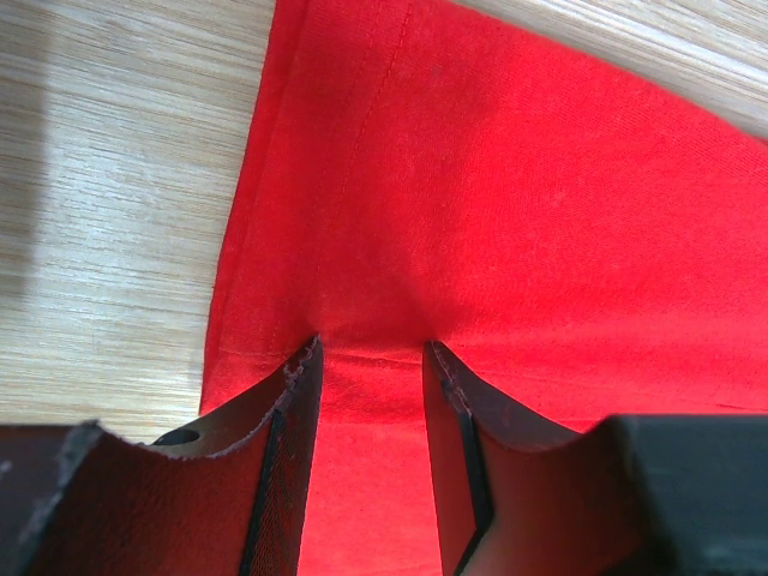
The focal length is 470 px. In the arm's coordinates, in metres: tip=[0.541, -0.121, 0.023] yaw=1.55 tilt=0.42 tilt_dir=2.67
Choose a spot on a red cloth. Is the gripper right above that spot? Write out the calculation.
Red cloth: at (460, 180)
Spot straight below the gripper: (371, 339)
Error right in the image ≈ 0.025 m
Error up in the image ≈ 0.052 m
Image right, in the arm's axes = (cos(yaw), sin(yaw)) = (cos(1.55), sin(1.55)) = (0.021, 1.000)
Image up, in the arm's axes = (-sin(yaw), cos(yaw)) = (-1.000, 0.021)
Move = error right × image right + error up × image up = 0.025 × (0.021, 1.000) + 0.052 × (-1.000, 0.021) = (-0.051, 0.026) m
New position = tip + move = (0.541, -0.121) + (-0.051, 0.026) = (0.490, -0.095) m
Length of the move = √((-0.051)² + 0.026²) = 0.057 m
Lined up (within 0.02 m)? 0.057 ≥ 0.02, so no
